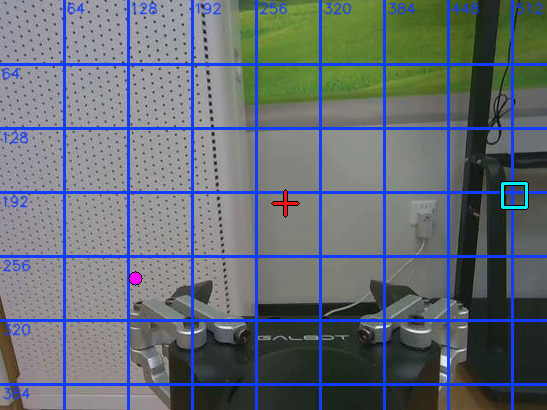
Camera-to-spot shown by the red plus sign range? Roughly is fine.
1172 millimetres.
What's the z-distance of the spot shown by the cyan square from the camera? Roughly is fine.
1112 millimetres.
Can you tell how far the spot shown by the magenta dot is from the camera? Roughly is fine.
723 millimetres.
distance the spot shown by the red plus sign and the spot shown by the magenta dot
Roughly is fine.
587 millimetres.
